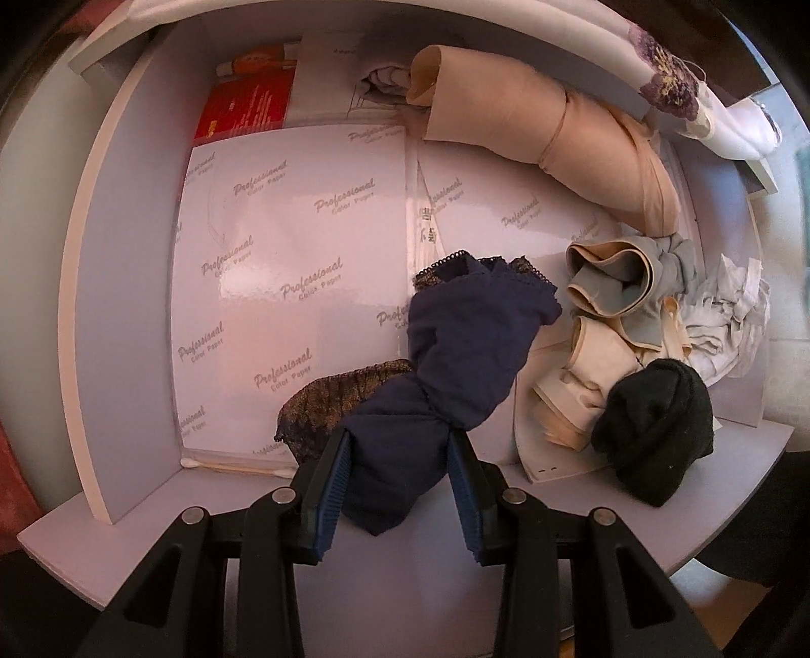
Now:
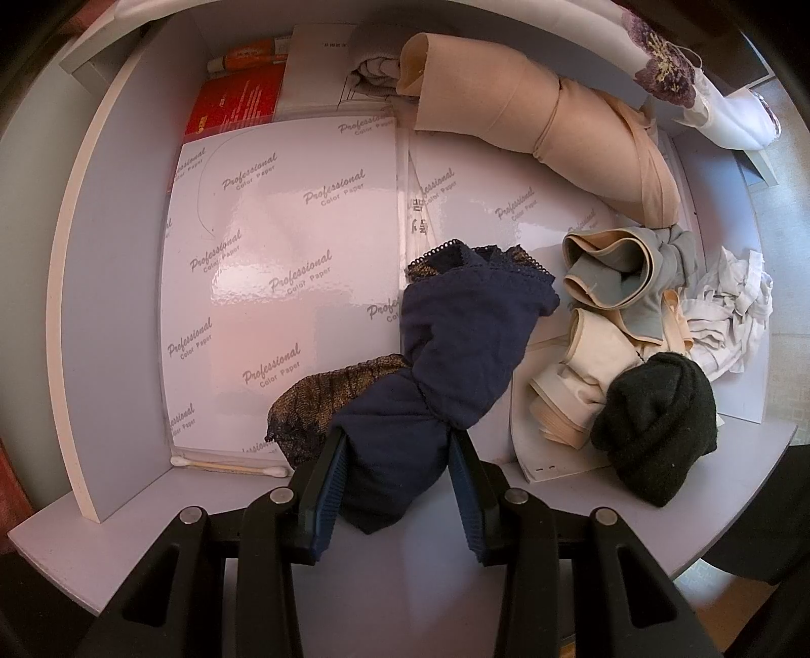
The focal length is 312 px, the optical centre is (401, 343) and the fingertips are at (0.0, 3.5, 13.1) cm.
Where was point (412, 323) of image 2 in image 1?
[418, 328]
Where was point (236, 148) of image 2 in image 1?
[246, 153]
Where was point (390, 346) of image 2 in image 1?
[397, 351]
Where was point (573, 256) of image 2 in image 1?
[576, 265]
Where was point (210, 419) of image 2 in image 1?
[220, 421]
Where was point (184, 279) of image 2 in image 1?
[195, 283]
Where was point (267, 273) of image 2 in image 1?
[279, 279]
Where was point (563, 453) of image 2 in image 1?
[564, 455]
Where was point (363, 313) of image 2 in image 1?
[372, 319]
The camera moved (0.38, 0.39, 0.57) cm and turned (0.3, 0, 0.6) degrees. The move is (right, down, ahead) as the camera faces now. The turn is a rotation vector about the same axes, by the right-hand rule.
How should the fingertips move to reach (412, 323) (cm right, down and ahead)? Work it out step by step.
Match in image 1: (418, 328)
Lens distortion: too large to triangulate
Depth ≈ 12.0 cm
Right of the camera = (x - centre x) · depth / focal length = (412 - 401) · 12.0 / 312 = 0.4 cm
Down from the camera = (y - centre y) · depth / focal length = (323 - 343) · 12.0 / 312 = -0.8 cm
From the fingertips = (right, down, depth) - fingertips = (0.4, -0.8, 12.0) - (0.0, 3.5, 13.1) = (0.4, -4.3, -1.1) cm
Is that point where the fingertips would close? no
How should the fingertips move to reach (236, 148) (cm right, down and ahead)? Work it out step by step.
Match in image 1: (246, 153)
Lens distortion: too large to triangulate
Depth ≈ 13.7 cm
Right of the camera ≈ -9.7 cm
Down from the camera ≈ -11.4 cm
From the fingertips = (right, down, depth) - fingertips = (-9.7, -11.4, 13.7) - (0.0, 3.5, 13.1) = (-9.7, -14.9, 0.6) cm
Is that point where the fingertips would close? no
